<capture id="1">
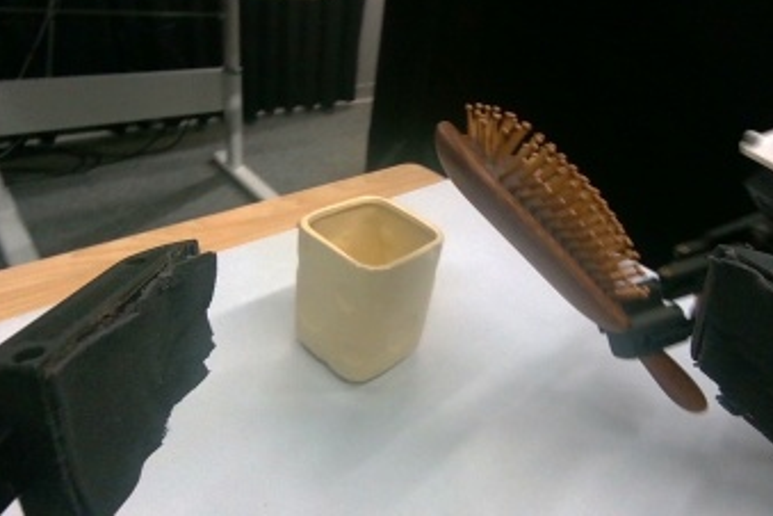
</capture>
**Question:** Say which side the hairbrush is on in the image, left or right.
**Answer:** right

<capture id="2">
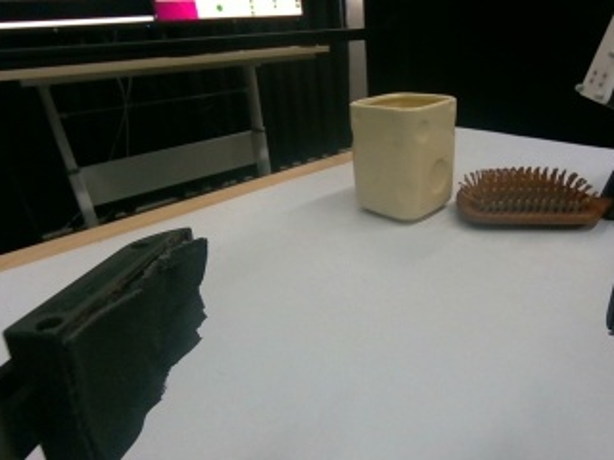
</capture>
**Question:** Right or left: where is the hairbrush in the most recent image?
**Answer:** right

